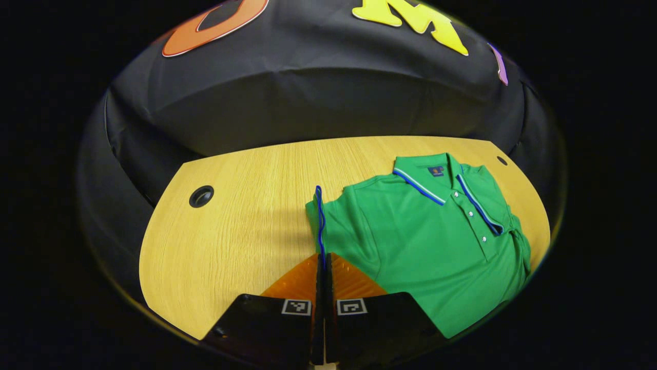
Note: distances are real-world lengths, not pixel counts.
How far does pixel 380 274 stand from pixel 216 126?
387mm

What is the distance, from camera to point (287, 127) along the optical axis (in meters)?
0.302

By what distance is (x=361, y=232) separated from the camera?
183 mm

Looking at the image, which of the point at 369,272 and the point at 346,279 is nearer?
the point at 346,279

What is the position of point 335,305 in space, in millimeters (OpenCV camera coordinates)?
(4, 69, 64)

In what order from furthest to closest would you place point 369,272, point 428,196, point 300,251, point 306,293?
point 428,196 → point 300,251 → point 369,272 → point 306,293

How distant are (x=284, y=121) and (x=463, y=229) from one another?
14.72 inches

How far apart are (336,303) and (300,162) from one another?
0.253m

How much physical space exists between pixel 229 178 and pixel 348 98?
27.8cm

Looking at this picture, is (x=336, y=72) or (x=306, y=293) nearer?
(x=306, y=293)

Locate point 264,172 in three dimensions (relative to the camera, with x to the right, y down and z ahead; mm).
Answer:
(-107, -28, 265)

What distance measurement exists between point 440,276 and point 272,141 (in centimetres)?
38.6

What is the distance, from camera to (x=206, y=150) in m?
0.288

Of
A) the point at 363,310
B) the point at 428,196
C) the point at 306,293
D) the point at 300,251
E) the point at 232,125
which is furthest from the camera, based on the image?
the point at 232,125

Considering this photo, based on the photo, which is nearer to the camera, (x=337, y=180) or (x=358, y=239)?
(x=358, y=239)

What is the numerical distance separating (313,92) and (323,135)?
0.360 ft

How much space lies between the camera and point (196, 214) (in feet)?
0.645

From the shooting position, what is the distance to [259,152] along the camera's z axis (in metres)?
0.309

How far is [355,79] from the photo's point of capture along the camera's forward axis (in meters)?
0.241

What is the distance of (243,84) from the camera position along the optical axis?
207mm

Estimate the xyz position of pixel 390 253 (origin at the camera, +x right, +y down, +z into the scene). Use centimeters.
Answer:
(7.3, 8.5, 16.4)

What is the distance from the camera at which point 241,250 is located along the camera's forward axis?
0.166m

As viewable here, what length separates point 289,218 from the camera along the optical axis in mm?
203
